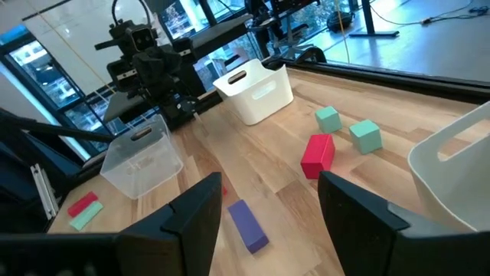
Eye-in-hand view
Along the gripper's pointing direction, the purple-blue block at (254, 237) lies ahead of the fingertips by 12.6 centimeters.
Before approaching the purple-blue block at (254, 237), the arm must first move 0.6 centimeters to the left and 14.6 centimeters down.
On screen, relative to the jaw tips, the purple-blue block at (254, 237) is lower.
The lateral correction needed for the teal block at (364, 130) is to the right.
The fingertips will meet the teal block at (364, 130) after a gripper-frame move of 13.9 centimeters to the right, 4.8 centimeters down and 21.0 centimeters forward.
